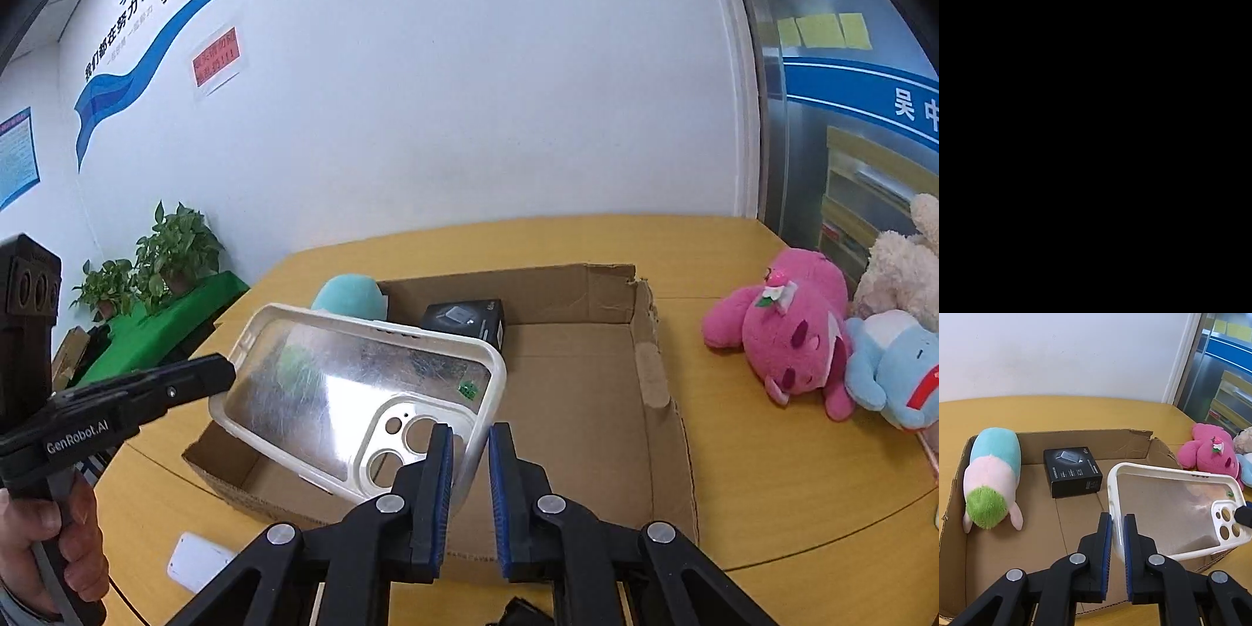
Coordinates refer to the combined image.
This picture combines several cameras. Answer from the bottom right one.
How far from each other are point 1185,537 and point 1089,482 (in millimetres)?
256

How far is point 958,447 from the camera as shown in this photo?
18.11 inches

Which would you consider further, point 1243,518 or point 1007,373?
point 1007,373

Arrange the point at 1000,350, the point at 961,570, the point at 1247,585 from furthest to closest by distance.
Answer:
the point at 1000,350 > the point at 1247,585 > the point at 961,570

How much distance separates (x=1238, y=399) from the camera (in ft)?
2.277

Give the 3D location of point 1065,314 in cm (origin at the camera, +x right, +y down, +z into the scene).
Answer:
(-13.1, -57.4, 60.0)

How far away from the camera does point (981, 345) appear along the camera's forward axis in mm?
576

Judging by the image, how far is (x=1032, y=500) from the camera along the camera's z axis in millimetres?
371

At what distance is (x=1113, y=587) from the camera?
0.880 feet

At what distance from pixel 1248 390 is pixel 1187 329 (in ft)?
1.364

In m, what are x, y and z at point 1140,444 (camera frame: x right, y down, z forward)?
(0.115, -0.065, 0.515)

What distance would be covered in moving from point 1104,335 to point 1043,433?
559 mm

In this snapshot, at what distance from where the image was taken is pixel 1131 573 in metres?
0.074

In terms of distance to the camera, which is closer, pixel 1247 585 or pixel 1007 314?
pixel 1247 585

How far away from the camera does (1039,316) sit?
1.893 ft

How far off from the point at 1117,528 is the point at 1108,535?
0.074 feet

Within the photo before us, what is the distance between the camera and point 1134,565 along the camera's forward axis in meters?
0.077
